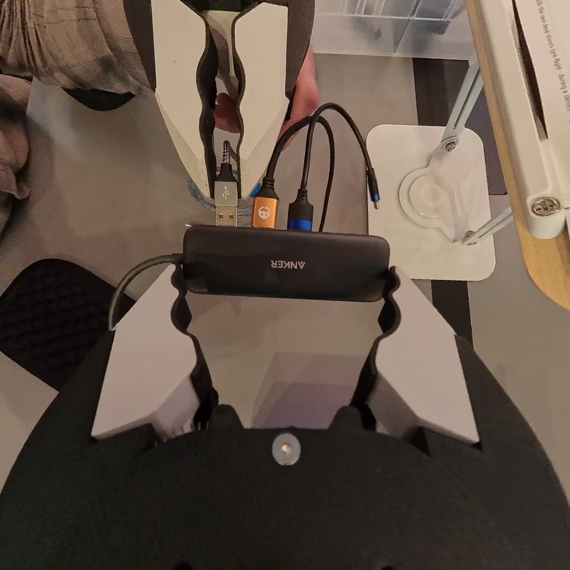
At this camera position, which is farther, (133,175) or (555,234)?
(133,175)

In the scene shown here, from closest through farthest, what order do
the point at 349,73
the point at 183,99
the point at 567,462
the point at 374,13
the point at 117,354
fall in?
the point at 117,354 < the point at 183,99 < the point at 567,462 < the point at 374,13 < the point at 349,73

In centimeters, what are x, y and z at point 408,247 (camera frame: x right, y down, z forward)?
(16.5, -5.0, 31.9)

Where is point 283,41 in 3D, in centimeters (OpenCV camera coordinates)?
(-0.1, -12.3, 12.1)

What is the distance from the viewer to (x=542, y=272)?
0.513 ft

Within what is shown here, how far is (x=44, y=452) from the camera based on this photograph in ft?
0.171

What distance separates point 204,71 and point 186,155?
0.044 meters

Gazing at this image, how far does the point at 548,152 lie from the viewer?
144mm

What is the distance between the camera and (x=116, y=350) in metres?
0.075

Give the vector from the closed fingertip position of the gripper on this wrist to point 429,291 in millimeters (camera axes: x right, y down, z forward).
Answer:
(189, 24, 162)

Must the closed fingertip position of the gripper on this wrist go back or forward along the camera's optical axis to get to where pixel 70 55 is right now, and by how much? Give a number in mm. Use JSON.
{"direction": "forward", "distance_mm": 84}

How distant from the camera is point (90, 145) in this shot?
0.341 metres

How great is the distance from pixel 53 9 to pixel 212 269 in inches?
11.96

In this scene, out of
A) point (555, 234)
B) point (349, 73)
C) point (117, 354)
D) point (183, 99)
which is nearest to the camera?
point (117, 354)

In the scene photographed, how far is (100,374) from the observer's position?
0.068m

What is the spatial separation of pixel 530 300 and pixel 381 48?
418 mm

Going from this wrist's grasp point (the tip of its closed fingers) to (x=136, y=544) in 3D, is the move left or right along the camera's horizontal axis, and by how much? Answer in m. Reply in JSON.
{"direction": "left", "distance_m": 0.024}

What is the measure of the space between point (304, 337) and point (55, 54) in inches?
15.53

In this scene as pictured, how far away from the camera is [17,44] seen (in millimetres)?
237

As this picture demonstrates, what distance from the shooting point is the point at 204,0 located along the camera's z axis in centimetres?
12.7

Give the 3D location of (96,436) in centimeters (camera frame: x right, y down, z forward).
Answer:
(-4.3, 3.5, 5.5)

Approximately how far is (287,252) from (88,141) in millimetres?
396

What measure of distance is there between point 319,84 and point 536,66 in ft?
0.949

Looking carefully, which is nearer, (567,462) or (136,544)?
(136,544)

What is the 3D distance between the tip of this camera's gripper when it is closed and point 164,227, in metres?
0.246

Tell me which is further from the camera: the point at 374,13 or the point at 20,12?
the point at 374,13

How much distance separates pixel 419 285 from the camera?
0.315 m
